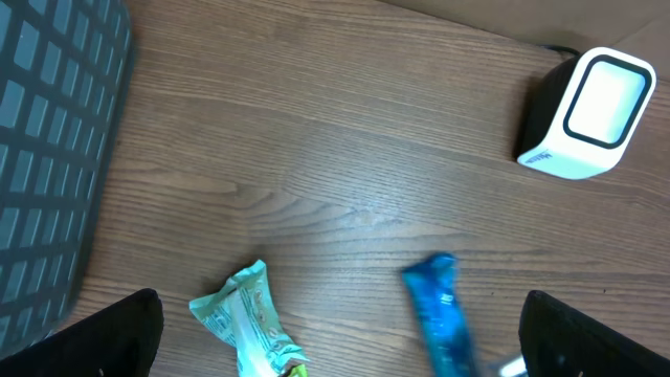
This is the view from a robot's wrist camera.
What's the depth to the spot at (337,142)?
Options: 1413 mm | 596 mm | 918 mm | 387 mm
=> 387 mm
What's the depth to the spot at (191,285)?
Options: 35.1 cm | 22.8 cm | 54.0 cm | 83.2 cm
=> 35.1 cm
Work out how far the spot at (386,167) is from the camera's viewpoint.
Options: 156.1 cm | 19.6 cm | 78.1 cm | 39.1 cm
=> 39.1 cm
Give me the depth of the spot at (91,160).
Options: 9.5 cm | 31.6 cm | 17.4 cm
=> 31.6 cm
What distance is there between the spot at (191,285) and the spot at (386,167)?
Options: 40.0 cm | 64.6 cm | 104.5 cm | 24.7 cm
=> 24.7 cm
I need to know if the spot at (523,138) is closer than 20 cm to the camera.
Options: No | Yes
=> No
